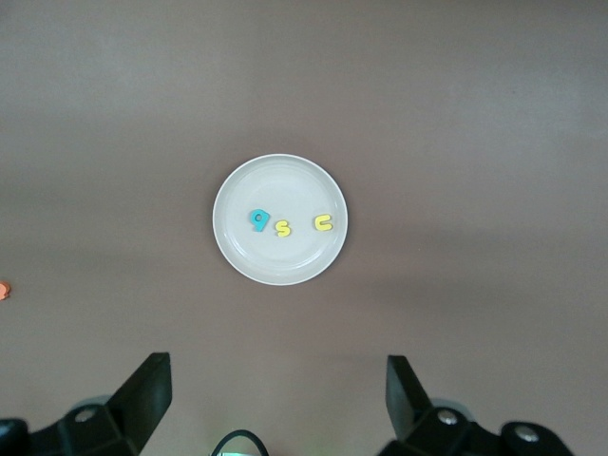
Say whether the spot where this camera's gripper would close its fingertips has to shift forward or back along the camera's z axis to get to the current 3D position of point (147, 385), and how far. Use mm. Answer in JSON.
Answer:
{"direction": "back", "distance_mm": 36}

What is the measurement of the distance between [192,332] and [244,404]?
0.531 ft

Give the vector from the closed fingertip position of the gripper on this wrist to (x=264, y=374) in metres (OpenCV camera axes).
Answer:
(-0.061, 0.191, 0.468)

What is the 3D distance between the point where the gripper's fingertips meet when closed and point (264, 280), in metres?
0.412

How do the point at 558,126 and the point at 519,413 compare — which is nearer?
the point at 558,126

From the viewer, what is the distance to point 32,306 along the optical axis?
0.594 m

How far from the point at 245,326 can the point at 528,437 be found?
1.803 ft

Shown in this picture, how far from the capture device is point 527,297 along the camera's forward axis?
605mm

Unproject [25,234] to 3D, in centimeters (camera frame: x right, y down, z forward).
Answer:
(-43.6, 0.7, 56.5)

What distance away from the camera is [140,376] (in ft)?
0.418

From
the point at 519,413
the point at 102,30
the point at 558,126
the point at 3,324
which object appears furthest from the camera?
the point at 519,413

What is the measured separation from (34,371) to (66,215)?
291 millimetres

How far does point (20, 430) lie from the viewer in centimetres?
10.2

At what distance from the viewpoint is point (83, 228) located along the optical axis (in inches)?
22.22

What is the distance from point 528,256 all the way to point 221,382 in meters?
0.553

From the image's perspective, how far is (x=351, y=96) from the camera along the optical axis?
52.5 centimetres

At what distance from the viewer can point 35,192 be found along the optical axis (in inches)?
21.62

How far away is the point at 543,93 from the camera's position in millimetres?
528

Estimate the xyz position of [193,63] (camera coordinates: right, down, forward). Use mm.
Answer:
(-158, -232, 510)

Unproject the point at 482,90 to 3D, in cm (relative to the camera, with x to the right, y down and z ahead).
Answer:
(25.3, -20.0, 52.6)

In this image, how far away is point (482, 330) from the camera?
61.7cm

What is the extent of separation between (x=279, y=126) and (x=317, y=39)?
0.424ft

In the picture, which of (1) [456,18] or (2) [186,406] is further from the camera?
(2) [186,406]

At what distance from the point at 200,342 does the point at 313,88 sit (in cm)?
44.2

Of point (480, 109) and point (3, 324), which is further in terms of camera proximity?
point (3, 324)

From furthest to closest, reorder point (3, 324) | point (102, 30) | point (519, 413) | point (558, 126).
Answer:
1. point (519, 413)
2. point (3, 324)
3. point (558, 126)
4. point (102, 30)

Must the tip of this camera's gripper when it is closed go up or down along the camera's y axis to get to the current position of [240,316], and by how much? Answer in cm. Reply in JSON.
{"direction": "down", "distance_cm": 8.4}
